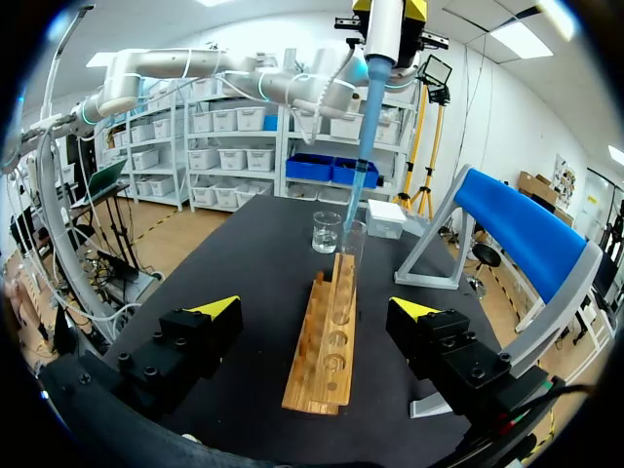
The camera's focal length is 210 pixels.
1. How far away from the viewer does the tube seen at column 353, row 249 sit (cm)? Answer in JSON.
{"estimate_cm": 17}
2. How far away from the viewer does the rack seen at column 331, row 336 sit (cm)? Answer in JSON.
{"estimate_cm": 20}
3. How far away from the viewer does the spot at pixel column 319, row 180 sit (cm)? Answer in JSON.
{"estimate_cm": 183}
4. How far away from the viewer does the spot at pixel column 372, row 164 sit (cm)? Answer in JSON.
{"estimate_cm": 213}
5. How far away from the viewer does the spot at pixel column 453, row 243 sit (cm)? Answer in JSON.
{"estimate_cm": 217}
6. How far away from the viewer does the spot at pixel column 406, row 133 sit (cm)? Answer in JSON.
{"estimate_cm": 188}
